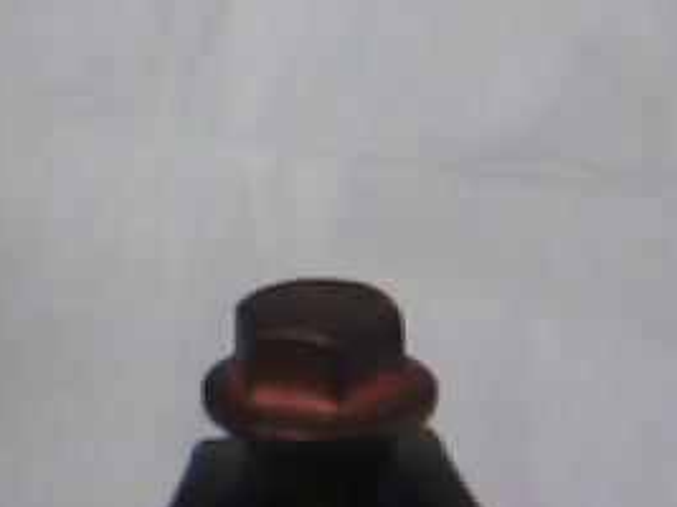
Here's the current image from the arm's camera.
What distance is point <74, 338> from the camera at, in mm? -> about 317 millimeters
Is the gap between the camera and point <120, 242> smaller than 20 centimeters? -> no
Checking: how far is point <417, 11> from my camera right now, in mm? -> about 332 millimeters
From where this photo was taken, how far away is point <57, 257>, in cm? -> about 31.9 centimeters
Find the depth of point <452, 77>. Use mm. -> about 332 millimeters
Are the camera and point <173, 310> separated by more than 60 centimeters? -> no
